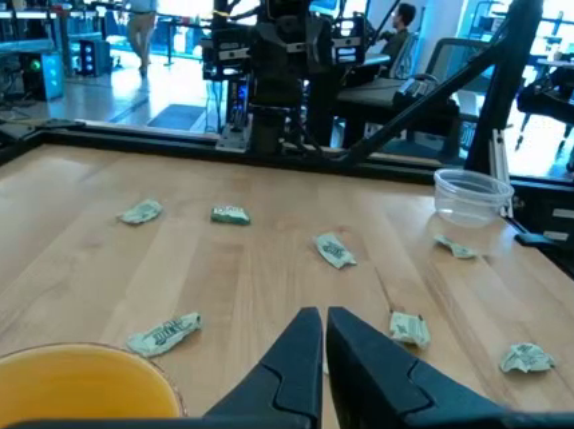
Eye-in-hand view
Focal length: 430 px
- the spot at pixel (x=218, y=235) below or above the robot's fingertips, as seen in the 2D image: above
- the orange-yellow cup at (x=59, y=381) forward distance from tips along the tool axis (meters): 0.03
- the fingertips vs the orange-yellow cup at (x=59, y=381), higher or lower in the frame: higher
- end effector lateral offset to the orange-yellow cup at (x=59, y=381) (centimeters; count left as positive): 9
